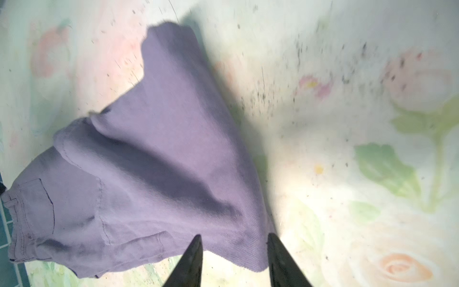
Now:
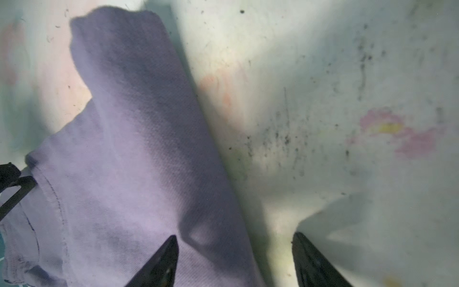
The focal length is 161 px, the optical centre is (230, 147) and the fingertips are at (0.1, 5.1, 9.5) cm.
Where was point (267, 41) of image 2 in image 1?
[252, 43]
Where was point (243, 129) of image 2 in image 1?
[238, 93]
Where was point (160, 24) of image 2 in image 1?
[193, 33]
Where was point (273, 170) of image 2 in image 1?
[256, 115]
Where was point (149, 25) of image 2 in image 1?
[189, 33]
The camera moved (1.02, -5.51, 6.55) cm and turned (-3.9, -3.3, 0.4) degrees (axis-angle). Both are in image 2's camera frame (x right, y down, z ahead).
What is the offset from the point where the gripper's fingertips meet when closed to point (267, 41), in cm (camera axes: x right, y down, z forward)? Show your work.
Same point in image 1: (252, 43)
Lens distortion: small, but non-square pixels can throw off triangulation
Depth by eye ≈ 8.8 cm
Right of the camera ≈ 2.0 cm
Down from the camera ≈ -5.4 cm
From the fingertips = (right, down, depth) − fingertips = (2.0, -5.4, 8.8) − (0.1, 5.1, 9.5) = (1.9, -10.5, -0.7) cm
Between the fingers? no
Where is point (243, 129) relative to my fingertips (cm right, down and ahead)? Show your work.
Same point in image 1: (238, 93)
Lens distortion: small, but non-square pixels can throw off triangulation
Depth by eye ≈ 10.1 cm
Right of the camera = (x − centre x) × depth ÷ focal length = (243 − 230) × 10.1 ÷ 161 = 0.8 cm
Down from the camera = (y − centre y) × depth ÷ focal length = (129 − 147) × 10.1 ÷ 161 = -1.1 cm
From the fingertips = (right, down, depth) − fingertips = (0.8, -1.1, 10.1) − (0.1, 5.1, 9.5) = (0.7, -6.2, 0.6) cm
Between the fingers? no
